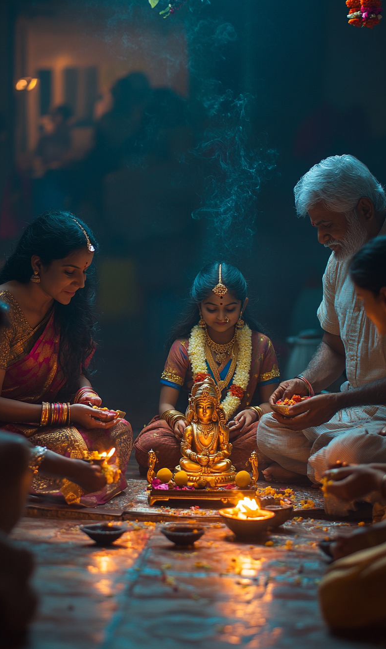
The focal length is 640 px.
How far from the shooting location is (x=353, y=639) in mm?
2249

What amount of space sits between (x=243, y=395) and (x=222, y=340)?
1.76 ft

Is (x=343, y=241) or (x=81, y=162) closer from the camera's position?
(x=343, y=241)

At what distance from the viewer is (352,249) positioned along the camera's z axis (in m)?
4.72

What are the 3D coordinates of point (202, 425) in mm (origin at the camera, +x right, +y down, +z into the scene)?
(70, 750, 4736)

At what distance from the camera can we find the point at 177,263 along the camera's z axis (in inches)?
288

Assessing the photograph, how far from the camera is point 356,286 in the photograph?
310 centimetres

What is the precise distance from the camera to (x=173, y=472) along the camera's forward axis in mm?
5050

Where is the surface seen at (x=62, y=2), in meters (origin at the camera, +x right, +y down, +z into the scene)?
(-1.43, -3.53, 7.00)

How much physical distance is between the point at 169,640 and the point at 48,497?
2227 mm

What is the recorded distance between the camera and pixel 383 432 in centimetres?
359

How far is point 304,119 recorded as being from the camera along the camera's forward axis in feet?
22.7

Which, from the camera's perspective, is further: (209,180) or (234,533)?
(209,180)

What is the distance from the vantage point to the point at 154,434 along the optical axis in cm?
527

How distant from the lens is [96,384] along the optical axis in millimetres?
7587

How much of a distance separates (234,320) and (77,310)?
1402mm

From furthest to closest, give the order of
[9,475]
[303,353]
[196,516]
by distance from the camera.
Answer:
[303,353] → [196,516] → [9,475]

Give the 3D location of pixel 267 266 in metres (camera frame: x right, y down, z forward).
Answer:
(0.85, -0.66, 7.21)

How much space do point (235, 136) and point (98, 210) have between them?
1749 mm

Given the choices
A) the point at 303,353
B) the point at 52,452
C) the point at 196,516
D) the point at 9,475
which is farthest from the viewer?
the point at 303,353

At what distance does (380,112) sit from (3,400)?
16.3 ft

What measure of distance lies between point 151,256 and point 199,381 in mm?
2688

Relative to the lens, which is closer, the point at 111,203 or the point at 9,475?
the point at 9,475
